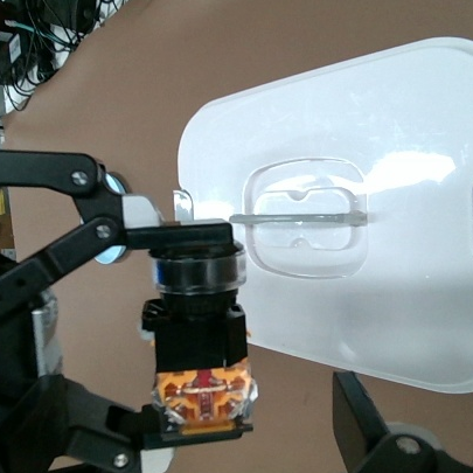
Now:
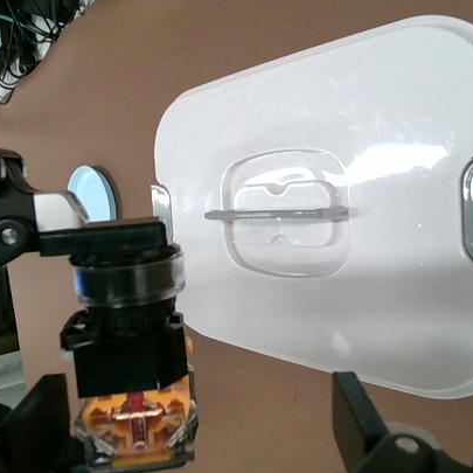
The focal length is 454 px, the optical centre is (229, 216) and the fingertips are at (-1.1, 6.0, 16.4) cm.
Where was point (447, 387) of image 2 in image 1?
[455, 382]
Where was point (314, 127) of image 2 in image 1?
[335, 138]
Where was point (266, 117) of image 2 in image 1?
[289, 127]
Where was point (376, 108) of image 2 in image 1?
[395, 121]
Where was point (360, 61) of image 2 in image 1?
[380, 78]
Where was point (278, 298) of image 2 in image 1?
[296, 298]
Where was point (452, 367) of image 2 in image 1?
[460, 363]
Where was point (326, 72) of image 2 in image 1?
[347, 87]
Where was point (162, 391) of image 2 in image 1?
[227, 369]
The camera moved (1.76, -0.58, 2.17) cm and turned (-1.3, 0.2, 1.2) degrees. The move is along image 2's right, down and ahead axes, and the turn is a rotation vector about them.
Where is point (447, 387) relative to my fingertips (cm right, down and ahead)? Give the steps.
Same point in image 1: (455, 382)
Lens distortion: small
With the camera's turn undone = (455, 382) rotated by (1.3, -0.2, -1.2) degrees = (455, 365)
Disparity in y = 365 - 387 = -22 px
Pixels from centre = 365 - 216 = 149 px
Depth = (focal length * move down - pixels from centre * move ahead) / disparity = (454 * (-0.58) - 149 * 2.17) / (-22) = (-263.32 - 323.33) / (-22) = -586.65 / (-22) = 26.7 cm
Right of the camera ~ 13.0 cm
Down from the camera ~ 10.1 cm
From the fingertips = (right, down, depth) - fingertips = (13.0, 10.1, 26.7) - (-1.1, 6.0, 16.4) = (14.1, 4.1, 10.3) cm
Would the fingertips close on that exact spot? no
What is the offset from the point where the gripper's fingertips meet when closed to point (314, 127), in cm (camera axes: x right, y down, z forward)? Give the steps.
Same point in image 1: (335, 138)
Lens distortion: small
With the camera's turn undone = (335, 138) rotated by (1.3, -0.2, -1.2) degrees = (332, 125)
Disparity in x = 332 - 314 = 18 px
Pixels from centre = 332 - 229 = 103 px
Depth = (focal length * move right - pixels from centre * move ahead) / disparity = (454 * 1.76 - 103 * 2.17) / 18 = (799.04 - 223.51) / 18 = 575.53 / 18 = 32.0 cm
Right of the camera = (x - centre x) * depth / focal length = (314 - 229) * 32.0 / 454 = 6.0 cm
Down from the camera = (y - centre y) * depth / focal length = (127 - 216) * 32.0 / 454 = -6.3 cm
From the fingertips = (right, down, depth) - fingertips = (6.0, -6.3, 32.0) - (-1.1, 6.0, 16.4) = (7.1, -12.3, 15.6) cm
Would the fingertips close on that exact spot? no
